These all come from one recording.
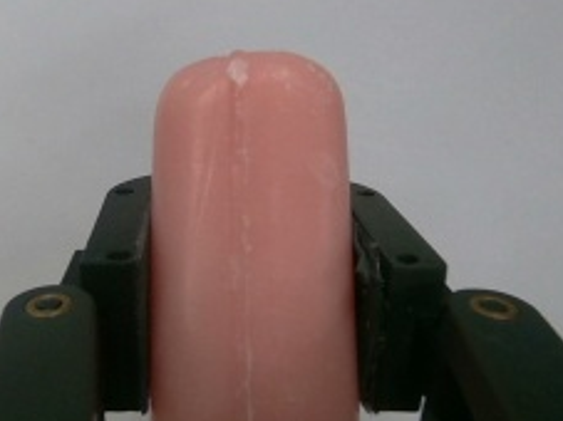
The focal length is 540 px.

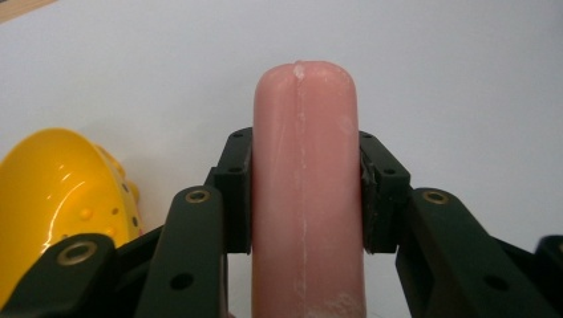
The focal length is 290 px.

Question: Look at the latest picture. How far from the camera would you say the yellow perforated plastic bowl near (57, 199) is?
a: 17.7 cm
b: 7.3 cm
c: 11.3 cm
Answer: a

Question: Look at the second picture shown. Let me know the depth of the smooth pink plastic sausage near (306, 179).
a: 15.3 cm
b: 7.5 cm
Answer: b

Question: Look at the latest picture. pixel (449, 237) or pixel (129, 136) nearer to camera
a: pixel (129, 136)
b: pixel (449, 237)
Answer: b

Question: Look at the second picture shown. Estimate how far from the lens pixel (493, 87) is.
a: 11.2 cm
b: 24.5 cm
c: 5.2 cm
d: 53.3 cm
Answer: b

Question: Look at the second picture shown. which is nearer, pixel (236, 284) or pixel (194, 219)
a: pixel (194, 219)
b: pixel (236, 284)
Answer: a

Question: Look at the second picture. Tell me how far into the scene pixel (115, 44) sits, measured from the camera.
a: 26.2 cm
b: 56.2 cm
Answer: a

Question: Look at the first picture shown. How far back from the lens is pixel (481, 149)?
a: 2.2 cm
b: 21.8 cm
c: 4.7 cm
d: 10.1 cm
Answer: b

